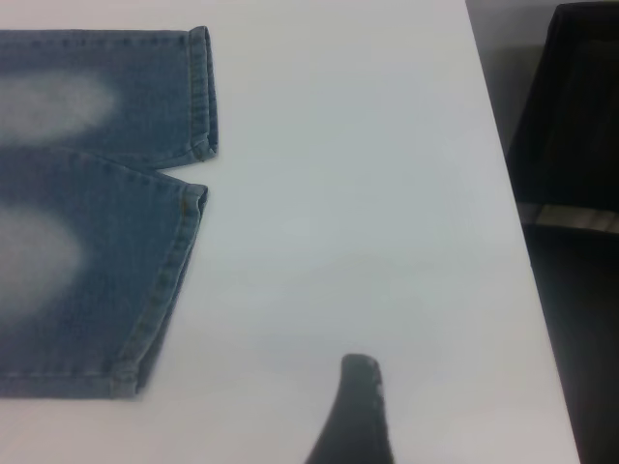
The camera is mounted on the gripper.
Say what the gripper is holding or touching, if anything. Nothing visible
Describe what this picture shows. A pair of faded blue denim legs lies on a white surface, with a blurry dark gripper tip at the bottom and dark objects beyond the surface on the right.
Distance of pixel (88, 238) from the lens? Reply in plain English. The distance from the camera to pixel (88, 238) is 19.3 inches.
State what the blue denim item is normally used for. It is normally worn as clothing on the lower body.
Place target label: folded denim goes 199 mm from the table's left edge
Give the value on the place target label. 199 mm
